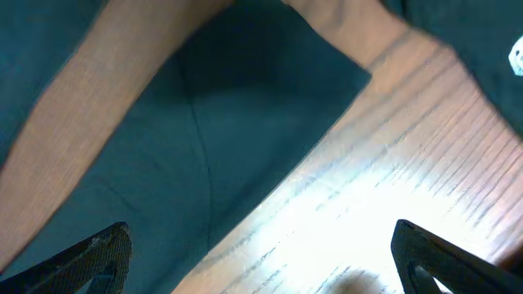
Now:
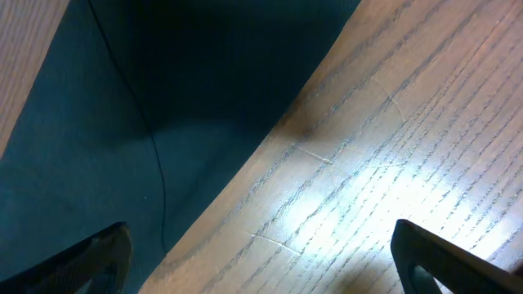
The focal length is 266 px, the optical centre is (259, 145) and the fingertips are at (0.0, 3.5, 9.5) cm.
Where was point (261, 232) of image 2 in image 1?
[283, 240]
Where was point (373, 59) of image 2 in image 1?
[375, 121]
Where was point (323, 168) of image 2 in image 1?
[333, 196]
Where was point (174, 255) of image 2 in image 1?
[212, 253]
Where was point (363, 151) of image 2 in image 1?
[364, 185]
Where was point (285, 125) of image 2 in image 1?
[309, 161]
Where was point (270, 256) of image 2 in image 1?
[287, 261]
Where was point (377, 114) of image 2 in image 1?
[375, 161]
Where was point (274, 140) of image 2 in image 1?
[300, 173]
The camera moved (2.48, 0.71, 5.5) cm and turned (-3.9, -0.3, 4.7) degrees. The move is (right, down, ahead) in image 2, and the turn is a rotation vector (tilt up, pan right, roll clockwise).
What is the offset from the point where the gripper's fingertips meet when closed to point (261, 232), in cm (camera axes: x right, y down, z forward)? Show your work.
Same point in image 1: (283, 240)
Lens distortion: small
Corrected for the turn = (283, 240) rotated by (3.9, 0.3, -4.7) degrees = (291, 218)
Parallax in x = 291 - 261 = 30 px
Pixels from centre = 291 - 259 = 32 px
Depth = (focal length × move right - pixels from centre × move ahead) / parallax = (266 × 2.48 - 32 × 5.5) / 30 = (659.68 - 176) / 30 = 483.68 / 30 = 16.1 cm
Right of the camera = (x - centre x) × depth / focal length = (261 - 259) × 16.1 / 266 = 0.1 cm
Down from the camera = (y - centre y) × depth / focal length = (232 - 145) × 16.1 / 266 = 5.3 cm
From the fingertips = (right, down, depth) - fingertips = (0.1, 5.3, 16.1) - (0.0, 3.5, 9.5) = (0.1, 1.8, 6.6) cm
Is that point where the fingertips would close? no
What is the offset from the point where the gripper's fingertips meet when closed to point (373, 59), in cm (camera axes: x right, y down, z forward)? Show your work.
Same point in image 1: (375, 121)
Lens distortion: small
Corrected for the turn = (375, 121) rotated by (3.9, 0.3, -4.7) degrees = (375, 93)
Parallax in y = 93 - 59 = 34 px
Pixels from centre = 93 - 145 = -52 px
Depth = (focal length × move down - pixels from centre × move ahead) / parallax = (266 × 0.71 - (-52) × 5.5) / 34 = (188.86 - (-286)) / 34 = 474.86 / 34 = 14.0 cm
Right of the camera = (x - centre x) × depth / focal length = (373 - 259) × 14.0 / 266 = 6.0 cm
Down from the camera = (y - centre y) × depth / focal length = (59 - 145) × 14.0 / 266 = -4.5 cm
From the fingertips = (right, down, depth) - fingertips = (6.0, -4.5, 14.0) - (0.0, 3.5, 9.5) = (6.0, -8.0, 4.5) cm
Is that point where the fingertips would close? no
